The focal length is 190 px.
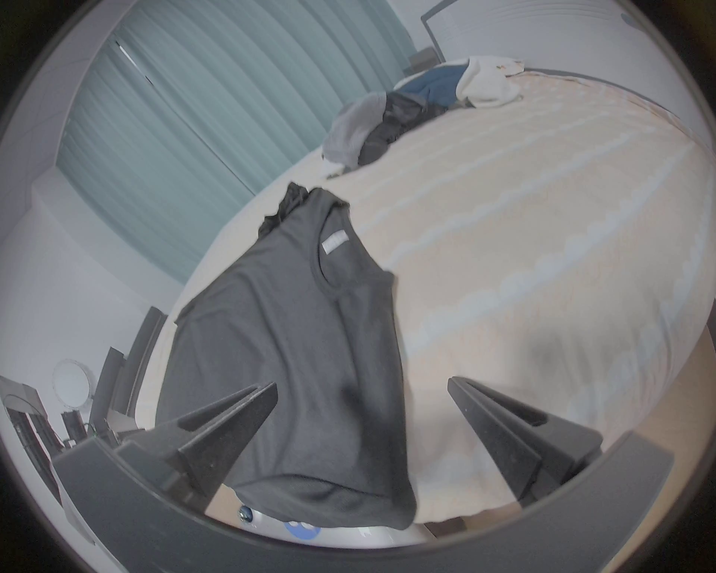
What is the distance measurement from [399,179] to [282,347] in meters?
0.26

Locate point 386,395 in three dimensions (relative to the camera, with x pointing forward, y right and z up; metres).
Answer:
(0.101, 0.017, -0.062)

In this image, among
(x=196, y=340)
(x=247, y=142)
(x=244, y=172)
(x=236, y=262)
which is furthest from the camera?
(x=244, y=172)

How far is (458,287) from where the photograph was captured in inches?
4.72

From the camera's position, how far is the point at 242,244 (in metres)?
0.51

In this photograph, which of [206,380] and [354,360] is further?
[206,380]

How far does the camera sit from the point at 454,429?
3.13 inches

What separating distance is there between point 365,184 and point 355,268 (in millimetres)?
187

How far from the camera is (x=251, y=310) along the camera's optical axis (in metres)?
0.25

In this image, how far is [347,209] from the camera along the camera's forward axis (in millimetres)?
266

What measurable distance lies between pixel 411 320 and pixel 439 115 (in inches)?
20.04

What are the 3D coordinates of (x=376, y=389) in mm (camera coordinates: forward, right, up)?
(105, 11, -61)

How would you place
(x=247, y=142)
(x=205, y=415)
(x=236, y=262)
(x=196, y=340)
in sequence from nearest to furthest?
(x=205, y=415) → (x=196, y=340) → (x=236, y=262) → (x=247, y=142)

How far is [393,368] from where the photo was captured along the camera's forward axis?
111mm

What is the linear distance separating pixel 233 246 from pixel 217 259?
123 millimetres

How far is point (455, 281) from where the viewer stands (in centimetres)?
12.4

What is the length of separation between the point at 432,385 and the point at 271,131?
1738 mm

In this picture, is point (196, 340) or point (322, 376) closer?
point (322, 376)

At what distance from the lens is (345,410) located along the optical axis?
0.11 m

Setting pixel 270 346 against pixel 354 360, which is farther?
pixel 270 346

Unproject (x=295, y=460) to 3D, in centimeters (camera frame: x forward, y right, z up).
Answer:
(10.3, -4.3, -12.2)

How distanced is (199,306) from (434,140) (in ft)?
2.14

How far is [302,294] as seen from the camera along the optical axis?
20.7 centimetres
